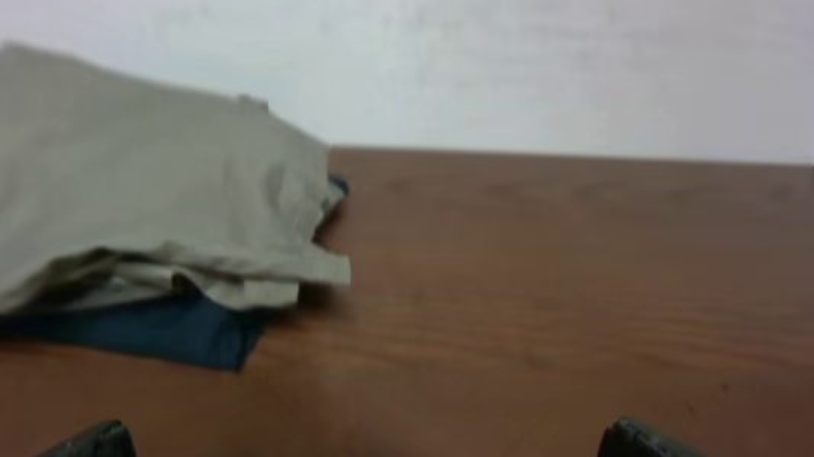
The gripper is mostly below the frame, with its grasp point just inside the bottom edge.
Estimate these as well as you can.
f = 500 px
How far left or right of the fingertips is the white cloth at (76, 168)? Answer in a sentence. Lining my fingers up with the white cloth at (76, 168) takes a sideways move of 19.0 centimeters to the left.
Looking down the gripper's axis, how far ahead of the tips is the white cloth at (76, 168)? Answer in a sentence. In the gripper's forward direction, the gap from the tips to the white cloth at (76, 168) measures 24.5 centimeters.
